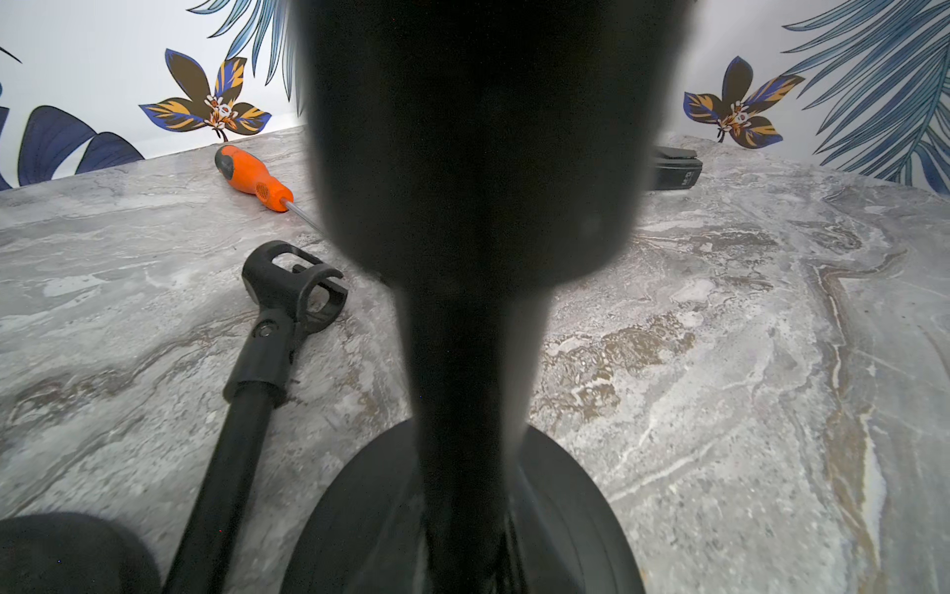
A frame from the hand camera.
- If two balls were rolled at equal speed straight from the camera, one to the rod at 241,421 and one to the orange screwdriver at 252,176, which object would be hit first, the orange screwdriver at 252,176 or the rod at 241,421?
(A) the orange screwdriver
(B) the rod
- B
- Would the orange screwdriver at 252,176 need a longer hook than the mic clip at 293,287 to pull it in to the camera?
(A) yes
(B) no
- A
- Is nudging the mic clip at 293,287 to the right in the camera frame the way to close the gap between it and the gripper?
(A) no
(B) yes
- B
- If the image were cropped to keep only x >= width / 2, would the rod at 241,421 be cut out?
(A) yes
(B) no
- A
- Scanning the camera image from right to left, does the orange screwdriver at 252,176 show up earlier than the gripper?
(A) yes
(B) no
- B
